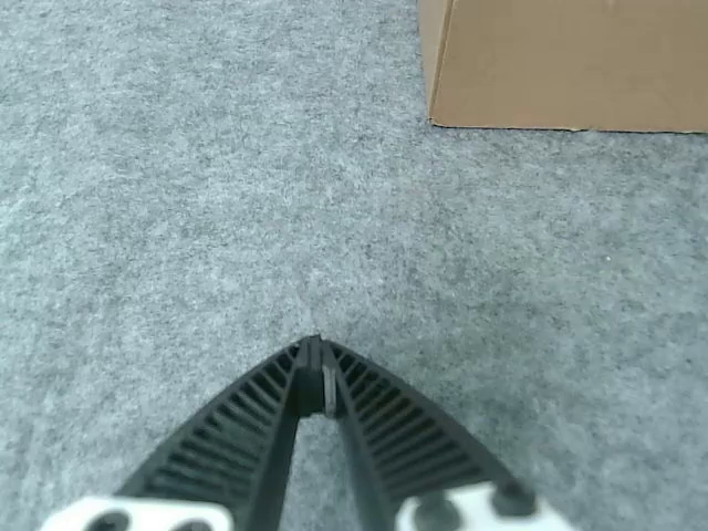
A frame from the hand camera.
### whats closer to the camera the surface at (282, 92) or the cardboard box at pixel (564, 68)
the cardboard box at pixel (564, 68)

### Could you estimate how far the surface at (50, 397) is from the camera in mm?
171 mm

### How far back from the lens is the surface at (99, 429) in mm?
166 mm

